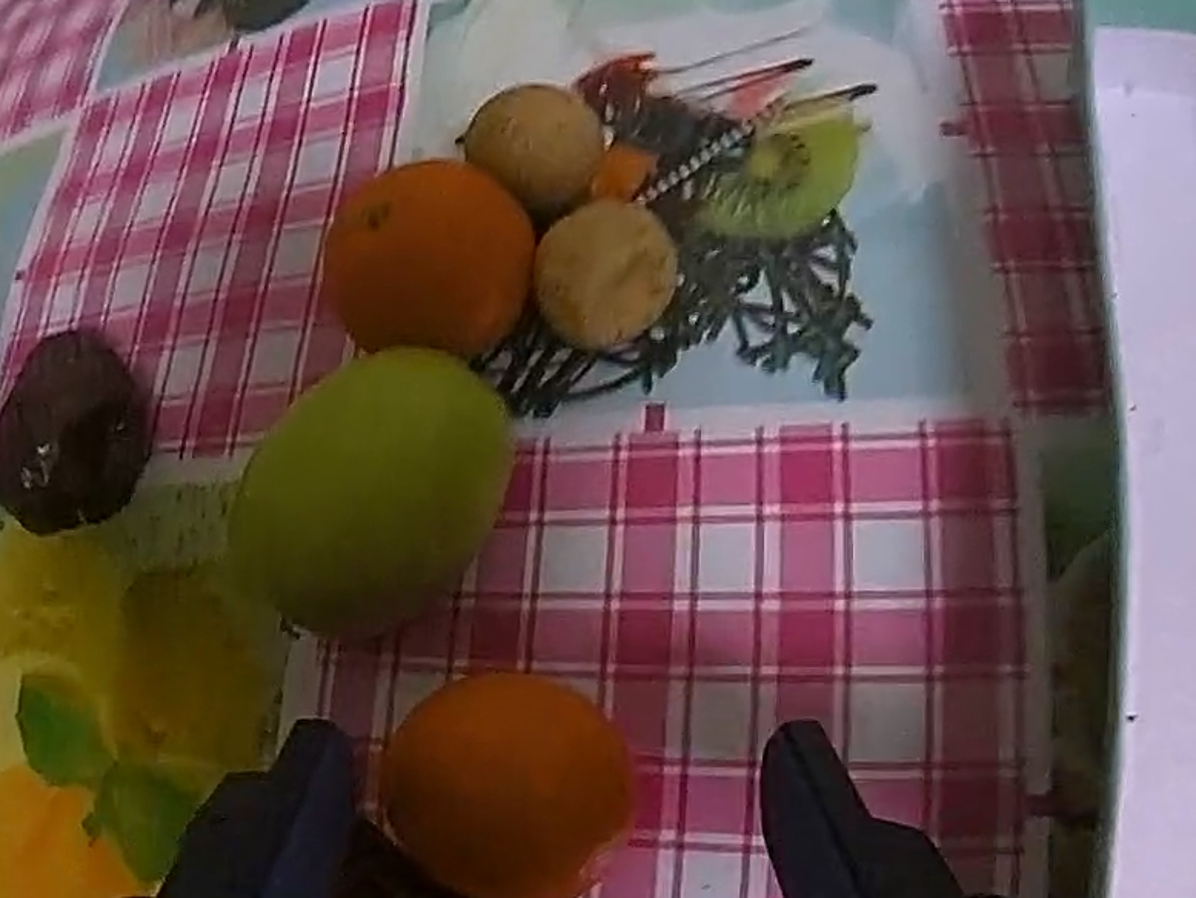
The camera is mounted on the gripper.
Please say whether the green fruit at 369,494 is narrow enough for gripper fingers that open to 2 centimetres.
No

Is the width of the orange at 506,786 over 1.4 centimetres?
Yes

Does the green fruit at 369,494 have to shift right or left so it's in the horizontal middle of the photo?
Right

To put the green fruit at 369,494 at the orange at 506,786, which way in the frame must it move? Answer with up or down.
Down

